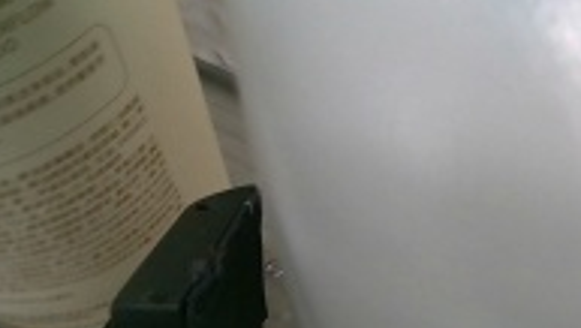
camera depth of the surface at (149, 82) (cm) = 13.3
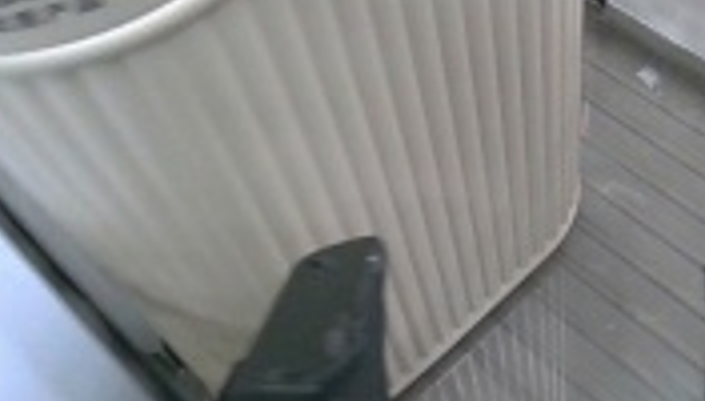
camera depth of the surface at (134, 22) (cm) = 9.4
